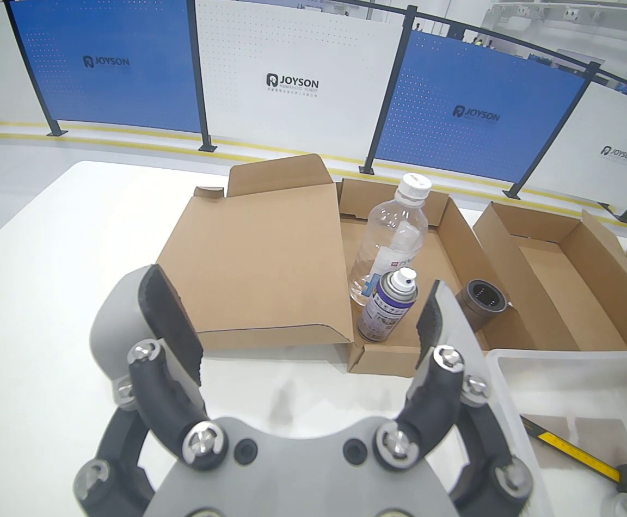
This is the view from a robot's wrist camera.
### From the camera, how far is the spray can near (390, 306)? No need to be exact.
0.3 m

### The black cylinder near (482, 297) vs pixel (230, 158), which is nearer the lens?
the black cylinder near (482, 297)

### Find the depth of pixel (534, 135). No need to be exact.
2.2 m

### Depth to pixel (401, 139), please. No need to be exact.
2.3 m

### From where the camera is, is pixel (506, 154) the more distant one compared to pixel (305, 85)? (Y/N)
Y

### What's the depth of pixel (426, 143) in this frame? No need to be exact.
2.3 m

### What's the z-distance of pixel (544, 138) from the camera? No need to be exact.
2.2 m

### How much distance lies between the black cylinder near (482, 297) and pixel (426, 143), point to point? No need to be exact.
2.3 m

